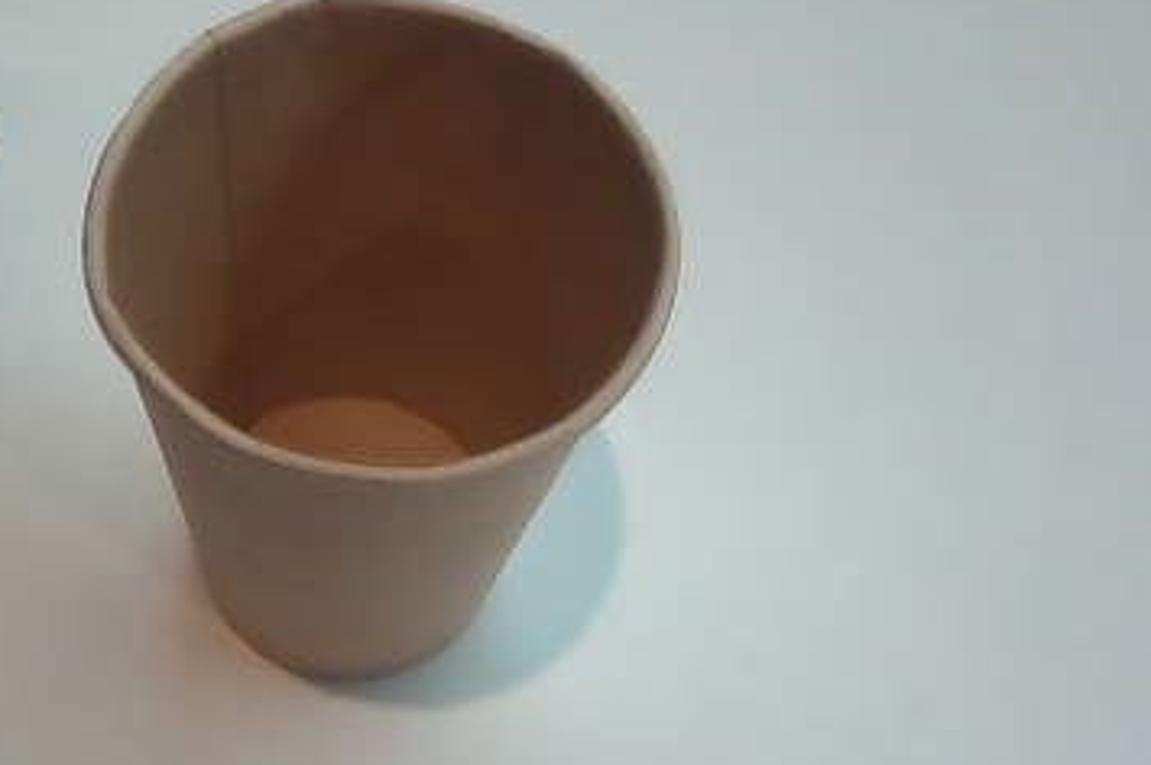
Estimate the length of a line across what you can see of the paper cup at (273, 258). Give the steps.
Real size ≈ 6.9 cm
Endpoints: (109, 147), (562, 455)
Apparent size = √((562 − 109)² + (455 − 147)²) = 548 px
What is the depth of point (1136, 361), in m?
0.297
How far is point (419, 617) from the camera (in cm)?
22.5
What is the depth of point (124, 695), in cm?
24.8
